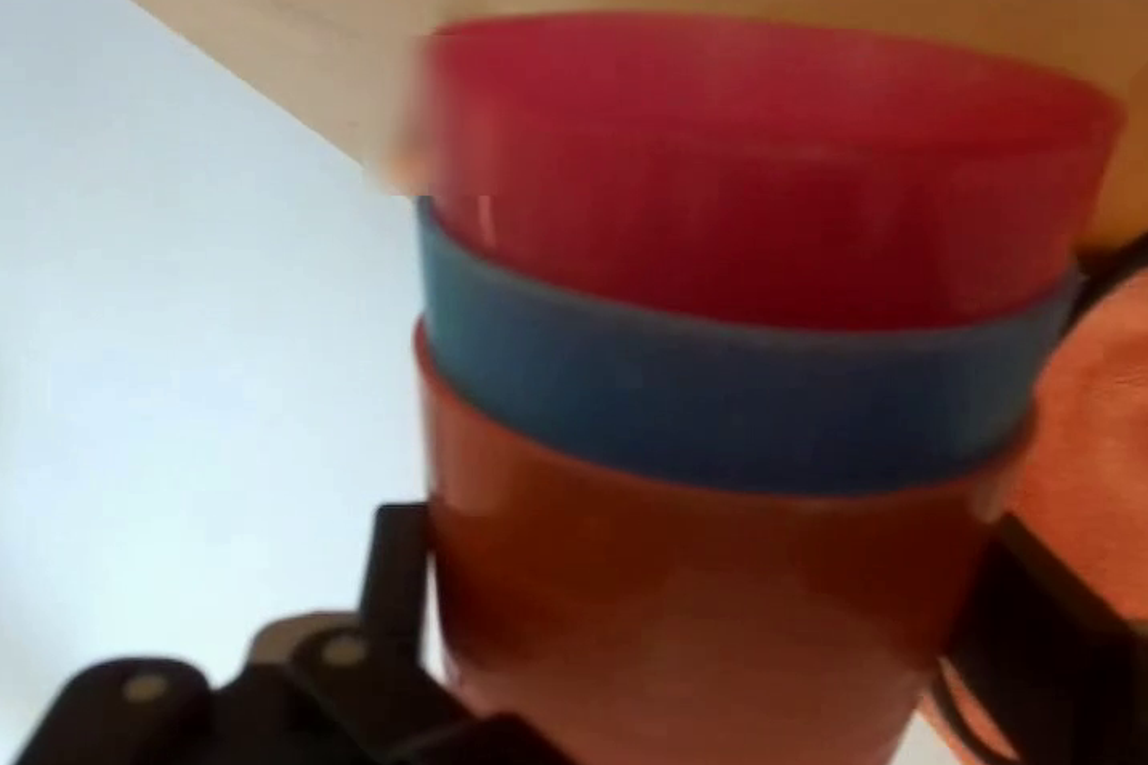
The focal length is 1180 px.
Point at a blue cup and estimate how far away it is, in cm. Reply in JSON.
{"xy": [736, 396], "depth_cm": 11.0}
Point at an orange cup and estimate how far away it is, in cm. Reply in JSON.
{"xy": [703, 635], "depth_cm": 12.5}
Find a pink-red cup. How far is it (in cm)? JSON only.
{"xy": [765, 170], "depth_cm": 10.0}
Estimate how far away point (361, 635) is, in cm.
12.1
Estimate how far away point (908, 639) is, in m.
0.13
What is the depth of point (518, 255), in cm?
11.5
